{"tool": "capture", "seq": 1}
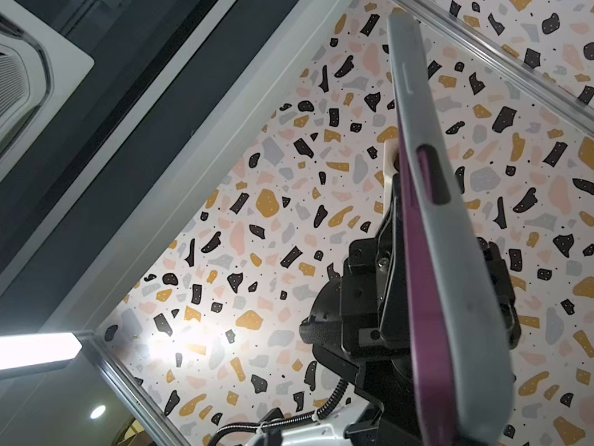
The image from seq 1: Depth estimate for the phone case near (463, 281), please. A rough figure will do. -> The estimated depth of the phone case near (463, 281) from the camera is 80mm.
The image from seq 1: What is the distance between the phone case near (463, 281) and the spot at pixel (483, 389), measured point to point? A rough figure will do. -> The spot at pixel (483, 389) lies at a distance from the phone case near (463, 281) of about 21mm.
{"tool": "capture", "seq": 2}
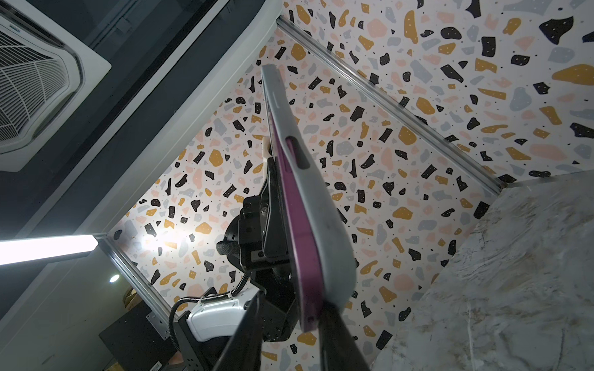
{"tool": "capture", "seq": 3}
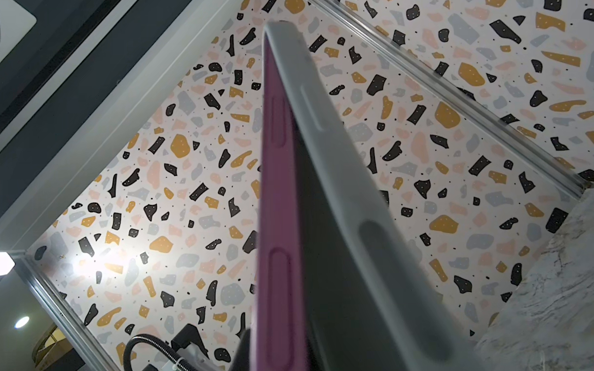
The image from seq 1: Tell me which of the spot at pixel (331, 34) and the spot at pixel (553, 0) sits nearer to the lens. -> In the comparison between the spot at pixel (331, 34) and the spot at pixel (553, 0), the closer to the camera is the spot at pixel (553, 0).
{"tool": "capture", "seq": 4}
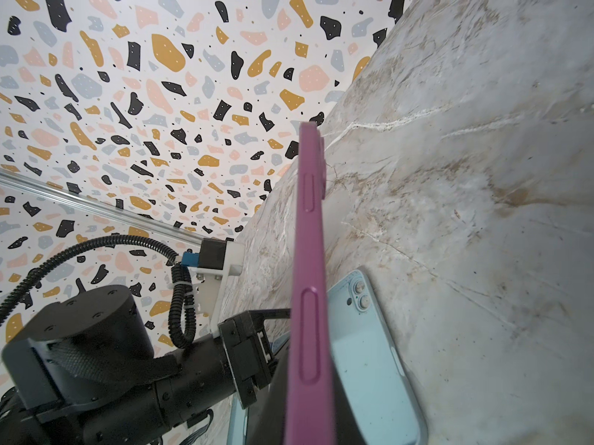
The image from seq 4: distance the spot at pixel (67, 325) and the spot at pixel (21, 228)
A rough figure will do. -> The spot at pixel (67, 325) and the spot at pixel (21, 228) sit about 870mm from each other.
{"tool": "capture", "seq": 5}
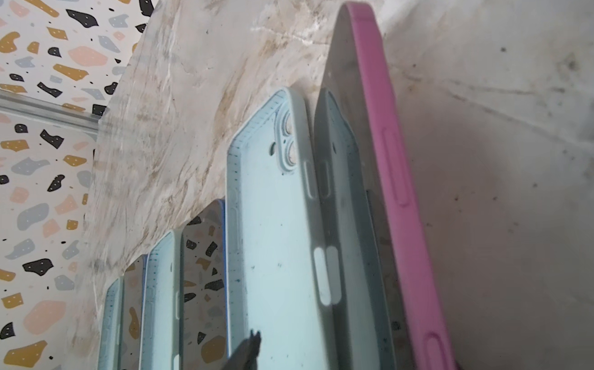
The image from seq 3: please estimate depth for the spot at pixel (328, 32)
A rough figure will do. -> The z-distance from the camera to the spot at pixel (328, 32) is 897mm.
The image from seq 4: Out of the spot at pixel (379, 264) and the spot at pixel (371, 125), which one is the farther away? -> Between the spot at pixel (379, 264) and the spot at pixel (371, 125), the greater distance from the camera belongs to the spot at pixel (371, 125).
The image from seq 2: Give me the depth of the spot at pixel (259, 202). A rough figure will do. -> Seen from the camera, the spot at pixel (259, 202) lies at a depth of 233mm.
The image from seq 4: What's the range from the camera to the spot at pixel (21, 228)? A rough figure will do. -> The spot at pixel (21, 228) has a depth from the camera of 753mm.
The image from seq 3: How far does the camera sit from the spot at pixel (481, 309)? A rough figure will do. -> The photo places the spot at pixel (481, 309) at a depth of 789mm.
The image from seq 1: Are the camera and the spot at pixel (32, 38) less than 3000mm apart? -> Yes
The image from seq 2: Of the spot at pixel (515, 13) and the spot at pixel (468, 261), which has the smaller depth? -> In the depth comparison of the spot at pixel (515, 13) and the spot at pixel (468, 261), the closer one is the spot at pixel (515, 13).
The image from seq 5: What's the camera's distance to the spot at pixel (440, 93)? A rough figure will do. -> The spot at pixel (440, 93) is at a depth of 104mm.
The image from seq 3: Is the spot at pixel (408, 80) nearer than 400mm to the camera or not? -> No
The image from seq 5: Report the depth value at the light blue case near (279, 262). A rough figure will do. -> The light blue case near (279, 262) has a depth from the camera of 158mm.
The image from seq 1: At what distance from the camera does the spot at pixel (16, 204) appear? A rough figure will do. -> The distance from the camera to the spot at pixel (16, 204) is 2216mm.
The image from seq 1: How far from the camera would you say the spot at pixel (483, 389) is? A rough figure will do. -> The depth at the spot at pixel (483, 389) is 72mm.
